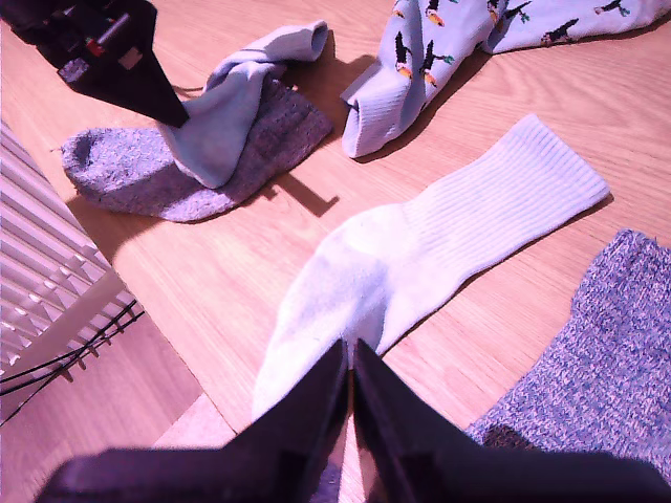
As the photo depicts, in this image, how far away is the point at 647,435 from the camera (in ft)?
0.619

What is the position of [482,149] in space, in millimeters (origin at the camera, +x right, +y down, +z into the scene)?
(89, -67, 302)

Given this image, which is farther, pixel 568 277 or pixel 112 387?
pixel 112 387

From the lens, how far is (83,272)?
1.207 m

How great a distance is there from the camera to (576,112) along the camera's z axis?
29.4 centimetres

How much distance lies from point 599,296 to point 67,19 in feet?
0.932

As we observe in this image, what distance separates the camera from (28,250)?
1096 mm

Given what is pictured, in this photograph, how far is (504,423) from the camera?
210 mm

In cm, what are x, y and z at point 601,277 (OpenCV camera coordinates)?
(12.0, 1.1, 22.1)

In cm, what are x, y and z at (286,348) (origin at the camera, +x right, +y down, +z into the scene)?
(-2.8, 4.7, 23.6)

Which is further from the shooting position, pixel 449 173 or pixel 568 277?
pixel 449 173

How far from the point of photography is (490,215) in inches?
10.61

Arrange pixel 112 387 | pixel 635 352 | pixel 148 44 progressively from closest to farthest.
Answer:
pixel 635 352 → pixel 148 44 → pixel 112 387

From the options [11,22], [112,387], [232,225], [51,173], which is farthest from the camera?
[112,387]

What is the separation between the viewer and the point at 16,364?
1.240 meters

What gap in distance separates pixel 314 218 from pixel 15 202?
3.227 ft

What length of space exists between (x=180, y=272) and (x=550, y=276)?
0.764ft

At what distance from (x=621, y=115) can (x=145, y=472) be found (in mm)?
315

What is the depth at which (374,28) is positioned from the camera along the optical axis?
15.77 inches

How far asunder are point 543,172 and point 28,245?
45.71 inches

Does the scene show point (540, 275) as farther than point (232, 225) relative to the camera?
No

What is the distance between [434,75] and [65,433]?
1.337 m

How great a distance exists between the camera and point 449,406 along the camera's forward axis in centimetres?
22.9
